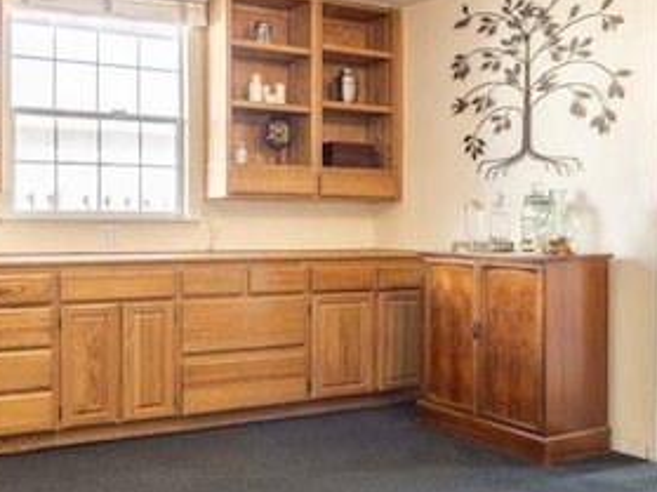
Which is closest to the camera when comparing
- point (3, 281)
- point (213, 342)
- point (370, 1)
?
point (3, 281)

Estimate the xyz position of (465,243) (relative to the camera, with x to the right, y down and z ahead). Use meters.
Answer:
(0.76, -0.01, 4.51)

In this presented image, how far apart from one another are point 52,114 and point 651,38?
3131mm

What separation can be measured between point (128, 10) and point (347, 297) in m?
2.16

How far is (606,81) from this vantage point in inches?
158

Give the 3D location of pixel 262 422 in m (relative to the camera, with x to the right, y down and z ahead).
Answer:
(-0.40, 1.01, 4.26)

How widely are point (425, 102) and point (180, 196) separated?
173cm

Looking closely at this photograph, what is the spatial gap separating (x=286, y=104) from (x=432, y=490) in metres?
2.48

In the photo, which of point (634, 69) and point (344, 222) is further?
point (344, 222)

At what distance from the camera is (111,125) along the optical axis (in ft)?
14.4

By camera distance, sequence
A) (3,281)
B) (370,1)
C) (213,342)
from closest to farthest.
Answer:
(3,281) → (213,342) → (370,1)

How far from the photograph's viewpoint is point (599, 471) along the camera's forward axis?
362 cm

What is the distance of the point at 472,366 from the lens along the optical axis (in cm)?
408

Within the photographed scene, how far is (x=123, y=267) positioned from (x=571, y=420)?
232cm

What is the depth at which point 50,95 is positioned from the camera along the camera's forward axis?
164 inches

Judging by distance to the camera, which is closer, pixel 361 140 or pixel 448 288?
pixel 448 288

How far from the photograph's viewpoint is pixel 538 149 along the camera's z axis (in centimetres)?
434

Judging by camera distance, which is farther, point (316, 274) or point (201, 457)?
point (316, 274)

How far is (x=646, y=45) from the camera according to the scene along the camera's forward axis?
384cm

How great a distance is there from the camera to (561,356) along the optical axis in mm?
3783

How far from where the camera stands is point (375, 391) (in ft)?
15.4

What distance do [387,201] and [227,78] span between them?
1483 millimetres

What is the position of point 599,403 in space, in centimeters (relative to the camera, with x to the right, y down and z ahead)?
(131, 78, 396)
